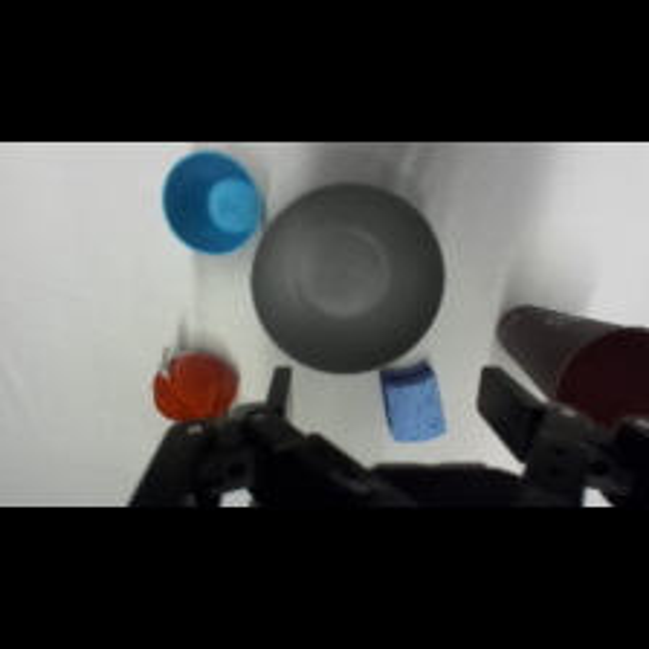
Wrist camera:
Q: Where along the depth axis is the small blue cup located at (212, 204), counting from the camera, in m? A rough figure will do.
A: The camera is 0.36 m from the small blue cup located at (212, 204).
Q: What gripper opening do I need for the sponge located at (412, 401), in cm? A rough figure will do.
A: 6 cm or so.
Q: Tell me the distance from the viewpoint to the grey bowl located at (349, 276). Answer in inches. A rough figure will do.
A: 15 in or so.
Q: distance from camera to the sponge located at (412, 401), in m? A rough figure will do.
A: Depth: 0.38 m.
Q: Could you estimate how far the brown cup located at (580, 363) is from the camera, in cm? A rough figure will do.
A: 34 cm.
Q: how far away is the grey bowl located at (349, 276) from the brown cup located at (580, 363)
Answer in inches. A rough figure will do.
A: It's about 9 in.
